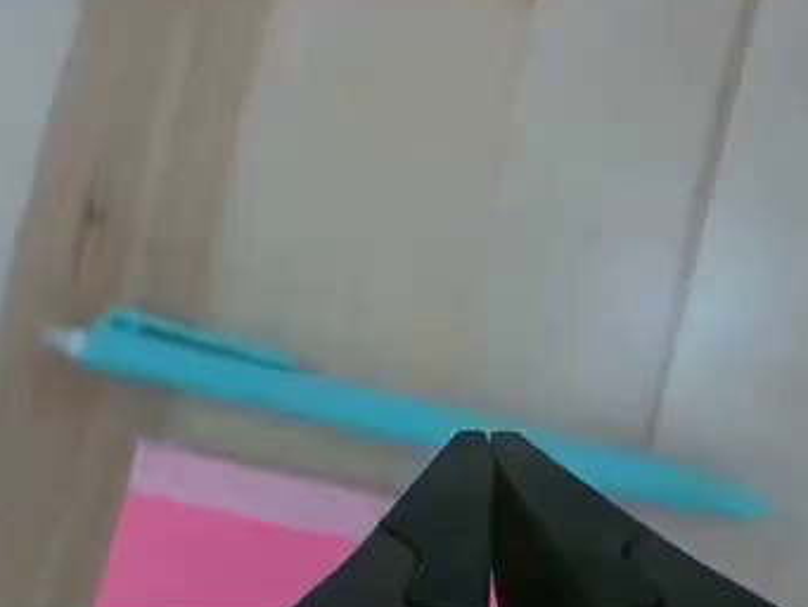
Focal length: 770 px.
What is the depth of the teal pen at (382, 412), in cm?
15.2
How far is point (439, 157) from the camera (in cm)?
15.5
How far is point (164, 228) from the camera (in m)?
0.155
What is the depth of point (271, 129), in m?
0.155
